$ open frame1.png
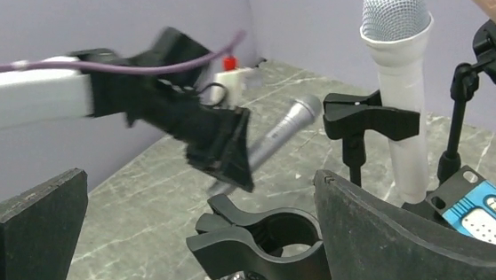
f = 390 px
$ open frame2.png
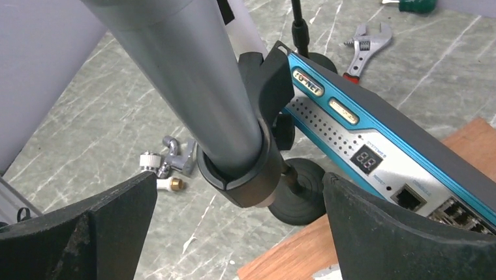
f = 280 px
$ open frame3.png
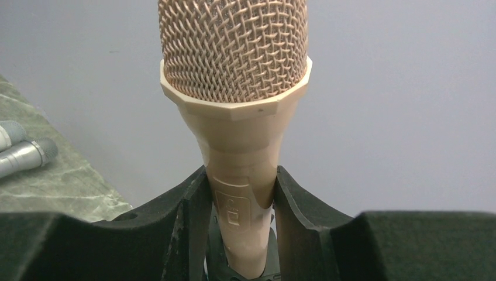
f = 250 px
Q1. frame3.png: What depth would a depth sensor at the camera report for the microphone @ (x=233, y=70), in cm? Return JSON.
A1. {"estimate_cm": 7.5}

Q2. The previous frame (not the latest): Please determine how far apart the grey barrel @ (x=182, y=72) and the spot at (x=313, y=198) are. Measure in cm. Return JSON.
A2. {"estimate_cm": 38.4}

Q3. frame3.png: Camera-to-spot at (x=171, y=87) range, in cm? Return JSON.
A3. {"estimate_cm": 8.4}

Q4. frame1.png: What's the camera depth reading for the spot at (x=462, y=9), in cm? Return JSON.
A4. {"estimate_cm": 61.3}

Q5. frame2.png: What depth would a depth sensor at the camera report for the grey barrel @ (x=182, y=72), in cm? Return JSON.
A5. {"estimate_cm": 9.7}

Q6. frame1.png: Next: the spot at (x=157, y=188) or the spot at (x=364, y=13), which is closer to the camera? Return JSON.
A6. {"estimate": "spot at (x=364, y=13)"}

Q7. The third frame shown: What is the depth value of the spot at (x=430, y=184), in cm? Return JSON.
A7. {"estimate_cm": 32.8}

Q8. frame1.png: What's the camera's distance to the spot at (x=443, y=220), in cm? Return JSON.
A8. {"estimate_cm": 32.7}

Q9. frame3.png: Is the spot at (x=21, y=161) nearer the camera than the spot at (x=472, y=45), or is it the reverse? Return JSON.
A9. {"estimate": "spot at (x=472, y=45)"}

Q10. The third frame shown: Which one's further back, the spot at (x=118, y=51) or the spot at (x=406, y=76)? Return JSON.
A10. {"estimate": "spot at (x=118, y=51)"}

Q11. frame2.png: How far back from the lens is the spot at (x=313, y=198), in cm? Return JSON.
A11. {"estimate_cm": 44.2}

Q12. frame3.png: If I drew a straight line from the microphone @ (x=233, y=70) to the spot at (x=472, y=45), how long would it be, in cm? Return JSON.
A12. {"estimate_cm": 33.5}

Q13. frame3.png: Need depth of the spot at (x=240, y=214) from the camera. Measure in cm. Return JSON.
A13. {"estimate_cm": 12.7}

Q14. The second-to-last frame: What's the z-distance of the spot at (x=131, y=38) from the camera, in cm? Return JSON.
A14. {"estimate_cm": 8.6}

